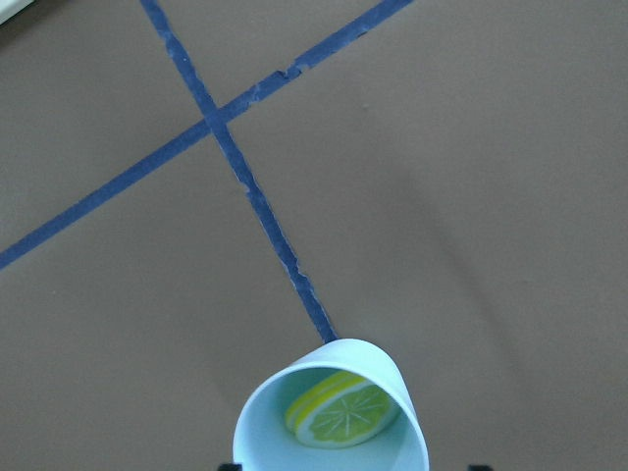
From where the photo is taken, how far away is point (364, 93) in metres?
0.252

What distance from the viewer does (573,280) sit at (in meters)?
0.235

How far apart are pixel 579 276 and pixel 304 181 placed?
0.504 feet

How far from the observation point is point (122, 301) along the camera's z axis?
281 millimetres

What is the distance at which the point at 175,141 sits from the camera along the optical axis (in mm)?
272

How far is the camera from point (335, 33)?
254 millimetres

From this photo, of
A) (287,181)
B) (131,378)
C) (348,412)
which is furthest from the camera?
(131,378)

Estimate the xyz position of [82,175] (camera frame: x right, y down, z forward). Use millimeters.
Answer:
(-146, -37, 284)

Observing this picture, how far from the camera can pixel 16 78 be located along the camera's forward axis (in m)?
0.293

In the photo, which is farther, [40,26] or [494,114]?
[40,26]

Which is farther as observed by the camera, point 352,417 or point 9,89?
point 9,89

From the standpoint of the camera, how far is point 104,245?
0.282 metres

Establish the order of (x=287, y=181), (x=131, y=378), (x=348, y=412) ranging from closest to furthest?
(x=348, y=412)
(x=287, y=181)
(x=131, y=378)

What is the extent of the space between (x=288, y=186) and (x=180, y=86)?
3.56 inches

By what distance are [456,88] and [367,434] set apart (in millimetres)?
189

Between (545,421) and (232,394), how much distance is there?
17.3 cm

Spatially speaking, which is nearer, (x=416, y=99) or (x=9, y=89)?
(x=416, y=99)

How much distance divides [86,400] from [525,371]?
26.2cm

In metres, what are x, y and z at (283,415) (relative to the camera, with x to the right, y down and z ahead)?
(-0.016, 0.088, 0.221)

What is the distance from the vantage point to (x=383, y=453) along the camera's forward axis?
0.743 ft

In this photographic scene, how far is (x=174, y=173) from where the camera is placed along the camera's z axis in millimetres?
273

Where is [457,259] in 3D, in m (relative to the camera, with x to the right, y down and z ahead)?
(0.077, 0.014, 0.245)

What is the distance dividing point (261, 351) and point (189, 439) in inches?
2.81
